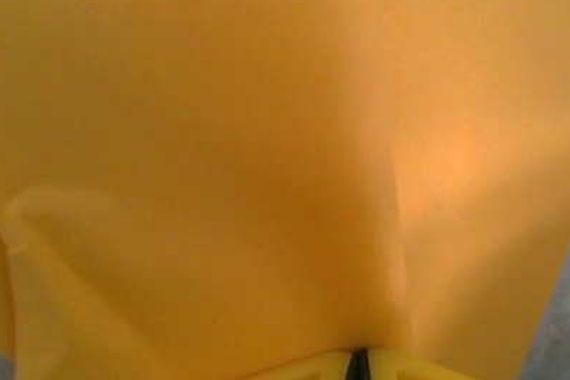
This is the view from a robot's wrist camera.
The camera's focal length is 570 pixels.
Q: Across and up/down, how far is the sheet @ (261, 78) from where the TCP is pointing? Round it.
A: left: 1 centimetre / up: 5 centimetres
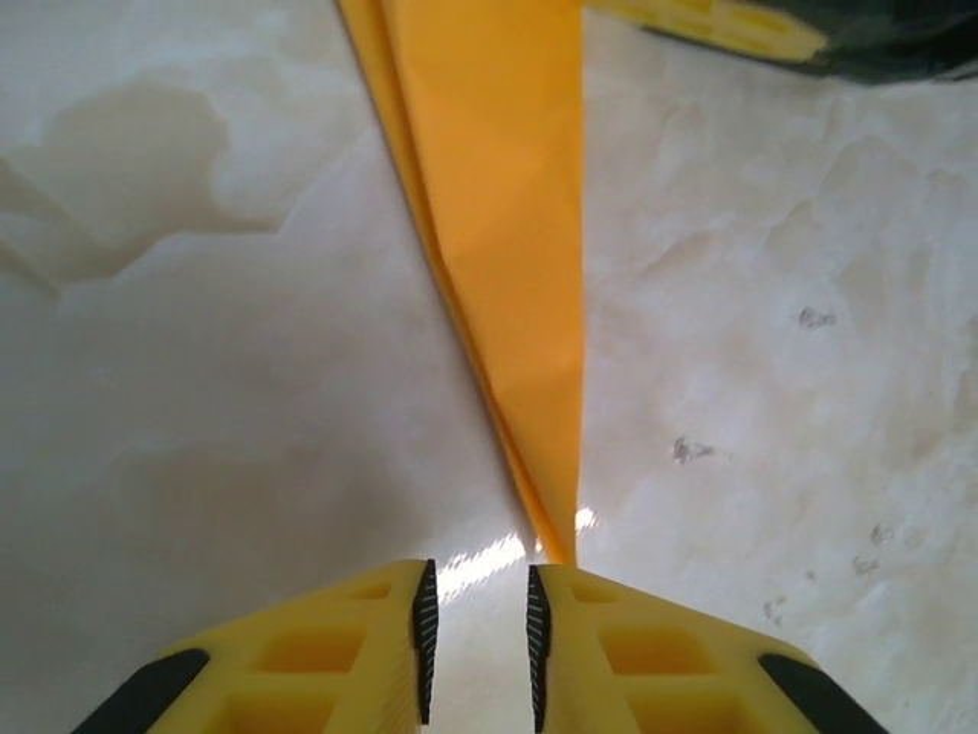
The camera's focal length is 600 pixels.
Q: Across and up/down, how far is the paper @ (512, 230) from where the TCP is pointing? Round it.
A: right: 1 centimetre / up: 4 centimetres
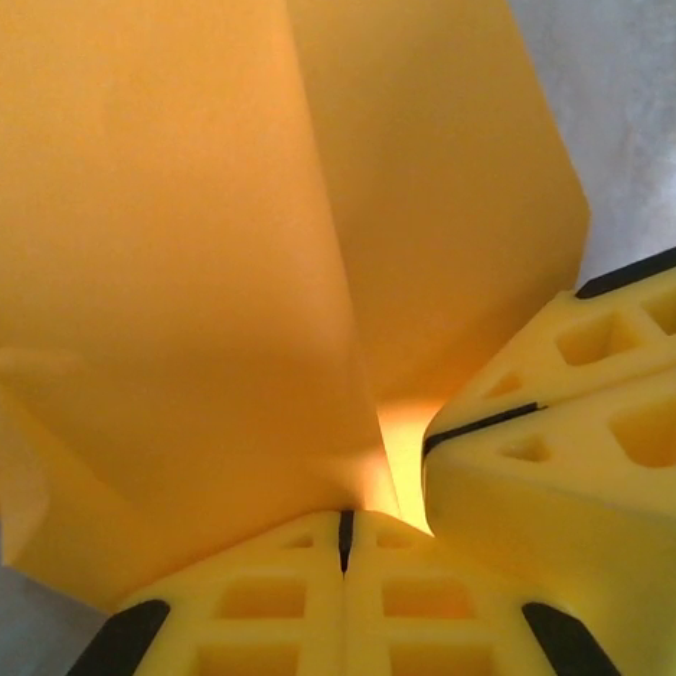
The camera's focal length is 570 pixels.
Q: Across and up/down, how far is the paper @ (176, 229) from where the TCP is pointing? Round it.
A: left: 2 centimetres / up: 5 centimetres
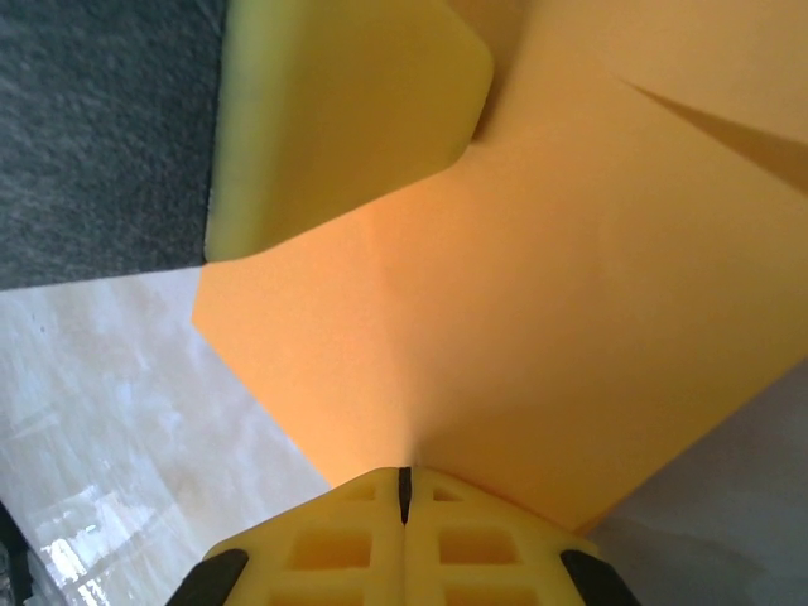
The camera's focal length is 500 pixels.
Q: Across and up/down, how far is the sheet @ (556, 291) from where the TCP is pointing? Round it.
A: right: 2 centimetres / up: 4 centimetres
